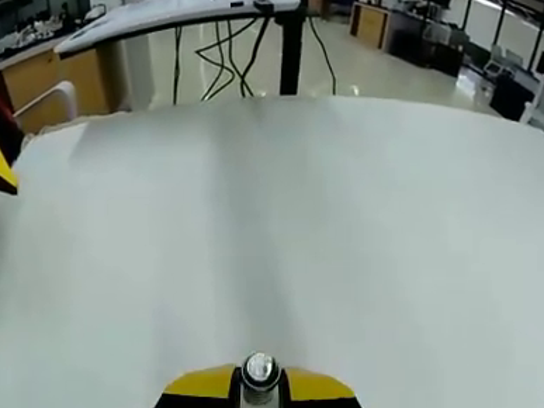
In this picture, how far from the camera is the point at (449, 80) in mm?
3608
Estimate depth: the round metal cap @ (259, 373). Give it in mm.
110
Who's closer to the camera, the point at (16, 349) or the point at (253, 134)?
point at (16, 349)
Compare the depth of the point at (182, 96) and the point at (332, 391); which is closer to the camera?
point at (332, 391)
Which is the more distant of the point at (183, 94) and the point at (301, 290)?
point at (183, 94)
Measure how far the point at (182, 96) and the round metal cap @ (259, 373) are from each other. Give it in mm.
2451
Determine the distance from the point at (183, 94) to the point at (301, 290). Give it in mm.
2402
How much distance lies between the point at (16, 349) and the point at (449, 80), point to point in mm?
4900
